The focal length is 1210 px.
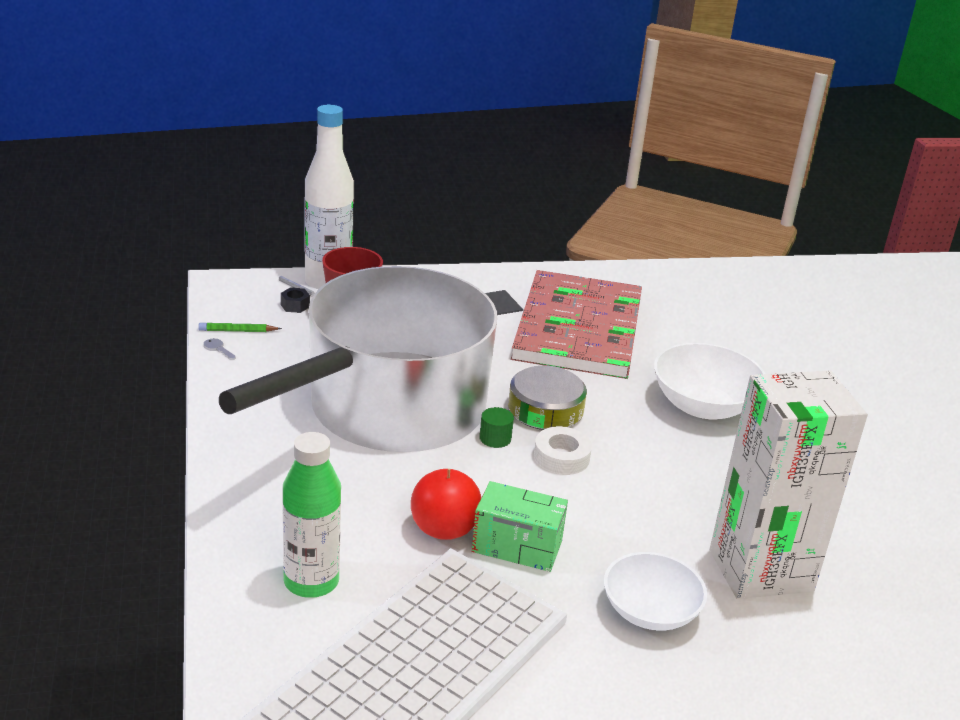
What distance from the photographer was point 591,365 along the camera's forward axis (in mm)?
1416

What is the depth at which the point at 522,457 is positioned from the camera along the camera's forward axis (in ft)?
4.160

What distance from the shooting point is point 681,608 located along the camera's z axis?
1084mm

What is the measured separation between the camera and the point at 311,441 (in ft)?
3.311

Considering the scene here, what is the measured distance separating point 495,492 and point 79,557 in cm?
146.5

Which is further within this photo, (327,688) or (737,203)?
(737,203)

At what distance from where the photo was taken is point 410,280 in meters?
1.370

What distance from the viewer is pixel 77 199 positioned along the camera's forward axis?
11.997 ft

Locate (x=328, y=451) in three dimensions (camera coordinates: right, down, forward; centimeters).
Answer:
(-12.7, 7.6, 100.7)

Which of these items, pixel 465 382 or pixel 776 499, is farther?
pixel 465 382

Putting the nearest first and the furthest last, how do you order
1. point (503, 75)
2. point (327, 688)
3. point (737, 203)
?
point (327, 688) < point (737, 203) < point (503, 75)

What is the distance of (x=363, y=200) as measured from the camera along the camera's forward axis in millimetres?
3807

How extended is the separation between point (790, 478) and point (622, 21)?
382.0 centimetres

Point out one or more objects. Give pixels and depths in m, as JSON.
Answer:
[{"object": "bottle", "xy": [311, 519], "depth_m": 1.020}]

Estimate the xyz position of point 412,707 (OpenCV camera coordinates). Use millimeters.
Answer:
(-53, 274, 949)

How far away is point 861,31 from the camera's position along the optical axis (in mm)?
5018

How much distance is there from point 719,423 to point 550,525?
1.101 feet

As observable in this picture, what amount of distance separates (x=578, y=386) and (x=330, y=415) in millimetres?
274
